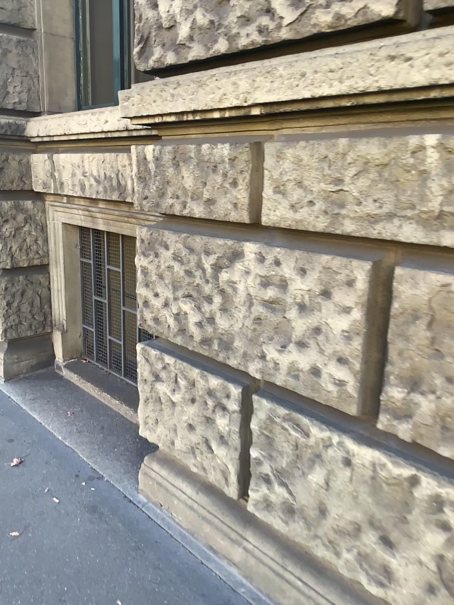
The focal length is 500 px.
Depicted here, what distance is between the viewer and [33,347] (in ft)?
11.9

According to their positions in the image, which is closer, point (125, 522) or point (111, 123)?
point (125, 522)

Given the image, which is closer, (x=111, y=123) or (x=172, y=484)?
(x=172, y=484)

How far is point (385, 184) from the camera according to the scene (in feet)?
4.08

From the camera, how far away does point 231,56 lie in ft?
5.24

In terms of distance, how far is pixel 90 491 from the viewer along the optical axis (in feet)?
7.64

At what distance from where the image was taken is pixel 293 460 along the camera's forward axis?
1613 mm

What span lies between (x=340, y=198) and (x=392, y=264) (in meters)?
0.22

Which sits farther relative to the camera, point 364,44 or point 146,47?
point 146,47

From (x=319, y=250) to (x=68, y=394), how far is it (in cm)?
238

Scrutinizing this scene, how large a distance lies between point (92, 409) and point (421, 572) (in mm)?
2225

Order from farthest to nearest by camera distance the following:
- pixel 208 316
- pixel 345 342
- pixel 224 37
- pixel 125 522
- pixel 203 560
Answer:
1. pixel 125 522
2. pixel 203 560
3. pixel 208 316
4. pixel 224 37
5. pixel 345 342

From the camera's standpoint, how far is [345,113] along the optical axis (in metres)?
1.36

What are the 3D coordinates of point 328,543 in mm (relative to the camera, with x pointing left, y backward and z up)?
(-319, -1563, -771)

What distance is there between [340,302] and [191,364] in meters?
0.77

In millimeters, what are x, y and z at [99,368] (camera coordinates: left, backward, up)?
(889, -3523, -511)

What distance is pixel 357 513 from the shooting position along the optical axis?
4.77 feet

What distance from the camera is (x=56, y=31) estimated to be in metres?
3.29

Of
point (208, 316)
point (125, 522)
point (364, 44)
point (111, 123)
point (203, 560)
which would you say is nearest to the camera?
point (364, 44)

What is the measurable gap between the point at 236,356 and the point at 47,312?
230 cm

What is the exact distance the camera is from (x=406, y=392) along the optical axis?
128 cm

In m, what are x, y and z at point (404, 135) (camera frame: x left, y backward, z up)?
(-0.43, -1.22, 0.39)

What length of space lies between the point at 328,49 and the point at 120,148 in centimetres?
157
